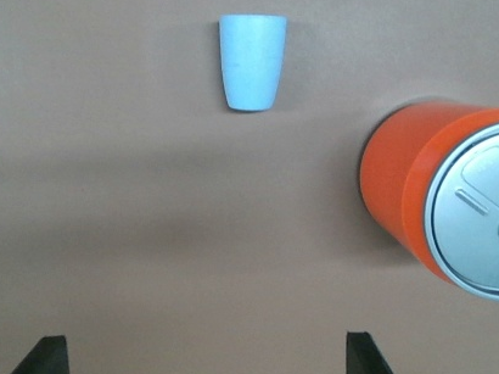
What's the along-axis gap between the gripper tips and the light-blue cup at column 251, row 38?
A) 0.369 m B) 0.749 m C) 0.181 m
A
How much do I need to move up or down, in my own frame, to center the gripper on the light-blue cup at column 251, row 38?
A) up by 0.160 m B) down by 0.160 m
A
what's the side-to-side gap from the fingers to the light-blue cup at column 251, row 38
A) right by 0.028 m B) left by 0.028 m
A
